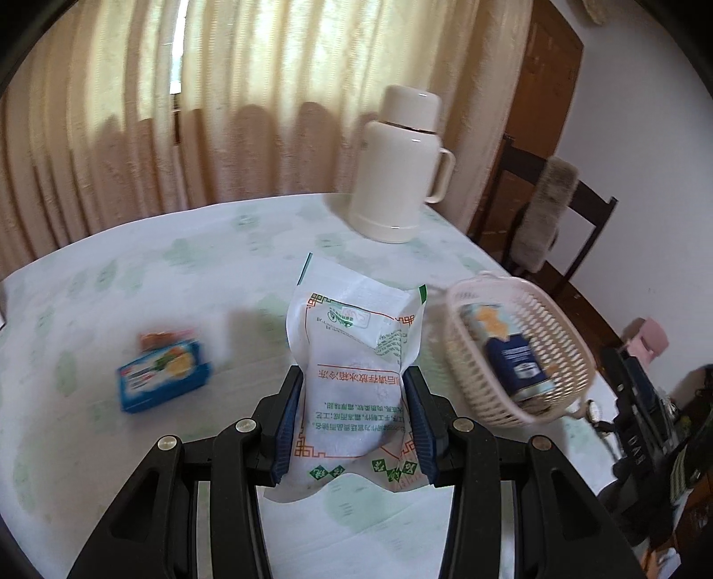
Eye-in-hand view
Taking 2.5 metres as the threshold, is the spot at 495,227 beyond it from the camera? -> no
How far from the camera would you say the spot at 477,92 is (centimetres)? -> Close to 81.2 centimetres.
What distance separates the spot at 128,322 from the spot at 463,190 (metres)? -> Around 1.291 metres.
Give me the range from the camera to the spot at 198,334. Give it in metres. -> Roughly 0.251 metres.
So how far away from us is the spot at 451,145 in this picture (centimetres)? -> Depth: 103.0 centimetres.
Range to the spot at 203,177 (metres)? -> The spot at 203,177 sits about 0.730 metres away.
